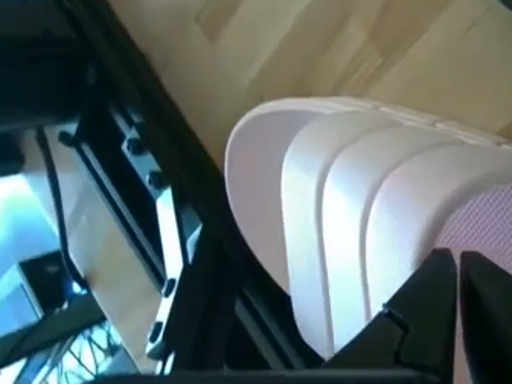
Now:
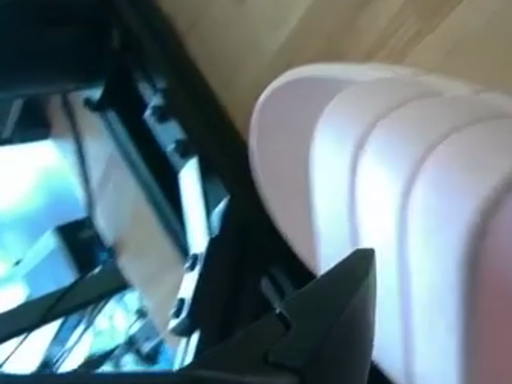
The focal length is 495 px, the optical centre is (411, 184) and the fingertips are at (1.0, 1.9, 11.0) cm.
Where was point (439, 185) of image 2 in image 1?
[394, 204]
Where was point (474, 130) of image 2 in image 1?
[427, 155]
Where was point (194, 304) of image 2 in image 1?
[169, 327]
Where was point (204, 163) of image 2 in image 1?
[178, 193]
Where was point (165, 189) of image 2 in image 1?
[140, 220]
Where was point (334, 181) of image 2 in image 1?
[300, 204]
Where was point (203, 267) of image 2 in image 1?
[177, 292]
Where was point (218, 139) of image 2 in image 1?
[193, 170]
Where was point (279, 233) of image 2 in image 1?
[252, 256]
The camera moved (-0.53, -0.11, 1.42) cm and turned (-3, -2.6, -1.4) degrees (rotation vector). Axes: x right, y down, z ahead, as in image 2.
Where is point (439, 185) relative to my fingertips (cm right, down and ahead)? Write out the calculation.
Match in image 1: (394, 204)
Lens distortion: small
Corrected for the turn = (394, 204) rotated by (3, 2.6, 1.4) degrees = (416, 178)
Shift in x = 416 - 439 = -23 px
Pixels from centre = 416 - 411 = 5 px
Depth = (focal length * move right - pixels from centre * move ahead) / shift = (495 * (-0.53) - 5 * 1.42) / (-23) = (-262.35 - 7.1) / (-23) = -269.45 / (-23) = 11.7 cm
Right of the camera = (x - centre x) * depth / focal length = (439 - 411) * 11.7 / 495 = 0.7 cm
Down from the camera = (y - centre y) * depth / focal length = (185 - 184) * 11.7 / 495 = 0.0 cm
Offset = (right, down, depth) - fingertips = (0.7, 0.0, 11.7) - (1.0, 1.9, 11.0) = (-0.3, -1.9, 0.7) cm
Would the fingertips close on that exact spot? maybe
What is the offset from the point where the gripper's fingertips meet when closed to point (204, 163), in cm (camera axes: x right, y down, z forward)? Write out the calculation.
Match in image 1: (178, 193)
Lens distortion: small
Corrected for the turn = (178, 193) rotated by (3, 2.6, 1.4) degrees = (205, 162)
Shift in x = 205 - 204 = 1 px, too small to triangulate
Depth ≈ 22.0 cm
Right of the camera = (x - centre x) * depth / focal length = (204 - 411) * 22.0 / 495 = -9.2 cm
Down from the camera = (y - centre y) * depth / focal length = (163 - 184) * 22.0 / 495 = -0.9 cm
Offset = (right, down, depth) - fingertips = (-9.2, -0.9, 22.0) - (1.0, 1.9, 11.0) = (-10.2, -2.8, 11.0) cm
Would the fingertips close on that exact spot? no
